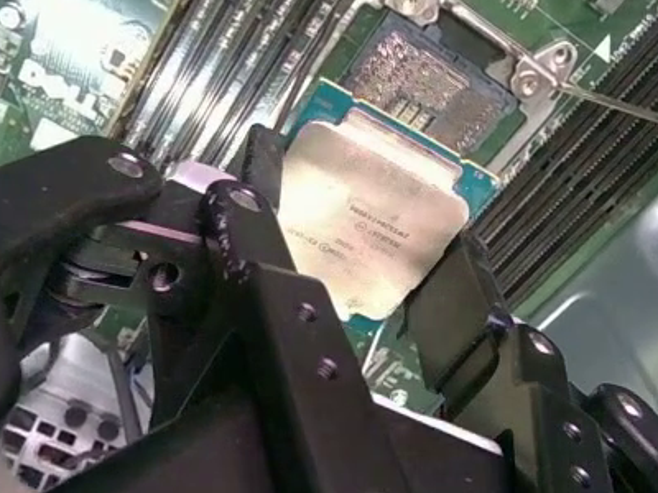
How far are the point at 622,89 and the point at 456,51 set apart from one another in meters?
0.056

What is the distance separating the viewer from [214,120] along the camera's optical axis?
214mm

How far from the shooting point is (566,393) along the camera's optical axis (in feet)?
0.358

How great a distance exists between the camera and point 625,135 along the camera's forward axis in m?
0.218

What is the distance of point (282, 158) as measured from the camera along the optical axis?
134 mm

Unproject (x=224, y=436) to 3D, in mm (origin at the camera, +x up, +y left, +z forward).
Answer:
(-21, 12, 71)

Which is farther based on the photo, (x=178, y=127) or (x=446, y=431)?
(x=178, y=127)

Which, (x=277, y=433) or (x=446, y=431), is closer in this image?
(x=277, y=433)

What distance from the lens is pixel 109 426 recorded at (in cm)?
31.2

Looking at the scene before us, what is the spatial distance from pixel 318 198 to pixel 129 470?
86 millimetres

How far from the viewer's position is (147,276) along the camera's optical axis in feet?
0.343

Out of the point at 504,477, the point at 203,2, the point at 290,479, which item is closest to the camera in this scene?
the point at 290,479

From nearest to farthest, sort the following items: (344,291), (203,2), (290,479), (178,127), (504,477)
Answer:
(290,479) → (504,477) → (344,291) → (203,2) → (178,127)

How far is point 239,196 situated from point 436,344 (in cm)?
5.5

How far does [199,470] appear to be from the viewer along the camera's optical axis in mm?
66

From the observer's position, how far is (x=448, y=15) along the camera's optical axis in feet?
0.647

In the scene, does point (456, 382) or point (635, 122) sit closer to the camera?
point (456, 382)

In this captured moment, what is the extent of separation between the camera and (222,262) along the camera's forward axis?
0.320ft

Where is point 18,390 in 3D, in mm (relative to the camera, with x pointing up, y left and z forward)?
(-14, 30, 62)

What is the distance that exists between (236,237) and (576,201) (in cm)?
16.6

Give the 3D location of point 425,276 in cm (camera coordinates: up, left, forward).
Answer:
(-0.7, -2.2, 15.3)

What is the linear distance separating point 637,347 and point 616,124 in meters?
0.073

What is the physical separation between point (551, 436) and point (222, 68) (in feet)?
0.507
